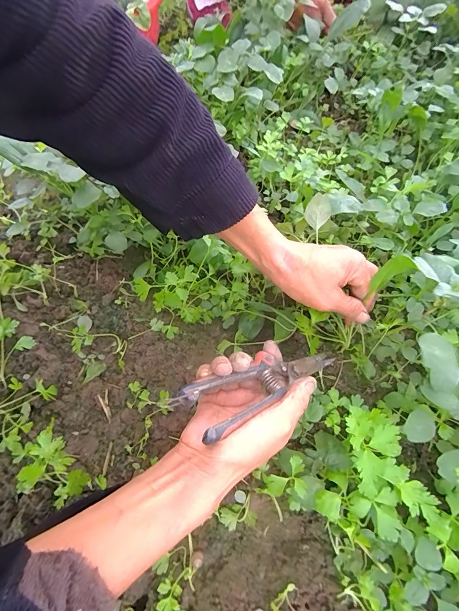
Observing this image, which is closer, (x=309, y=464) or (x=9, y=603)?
(x=9, y=603)

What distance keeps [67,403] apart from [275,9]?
2.189 ft

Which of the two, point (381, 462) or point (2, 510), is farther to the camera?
point (2, 510)

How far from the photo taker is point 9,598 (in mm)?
169

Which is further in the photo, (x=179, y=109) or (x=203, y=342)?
(x=203, y=342)

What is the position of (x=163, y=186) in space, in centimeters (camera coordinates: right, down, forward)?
(-5.1, -9.2, 24.2)

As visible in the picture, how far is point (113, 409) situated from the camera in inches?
14.32

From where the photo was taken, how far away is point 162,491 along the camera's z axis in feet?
0.752

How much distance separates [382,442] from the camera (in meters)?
0.253

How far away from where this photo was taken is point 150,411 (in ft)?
1.192

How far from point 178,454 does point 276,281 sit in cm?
17.7

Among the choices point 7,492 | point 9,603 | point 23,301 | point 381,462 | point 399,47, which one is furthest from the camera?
point 399,47

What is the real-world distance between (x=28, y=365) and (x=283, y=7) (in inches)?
25.87

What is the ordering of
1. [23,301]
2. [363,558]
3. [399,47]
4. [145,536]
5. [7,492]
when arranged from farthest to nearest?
[399,47]
[23,301]
[7,492]
[363,558]
[145,536]

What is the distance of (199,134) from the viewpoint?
23.1 cm

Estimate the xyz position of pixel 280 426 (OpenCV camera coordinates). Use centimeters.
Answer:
(3.9, 9.4, 24.5)

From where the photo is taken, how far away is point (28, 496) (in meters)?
0.311

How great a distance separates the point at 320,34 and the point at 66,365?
77.6cm

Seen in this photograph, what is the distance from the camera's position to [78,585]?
187 millimetres

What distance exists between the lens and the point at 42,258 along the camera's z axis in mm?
451

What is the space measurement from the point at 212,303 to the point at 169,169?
0.208 meters

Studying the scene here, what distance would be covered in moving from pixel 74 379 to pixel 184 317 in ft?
0.482

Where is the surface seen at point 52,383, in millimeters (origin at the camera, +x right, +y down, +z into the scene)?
(-206, 90, 367)
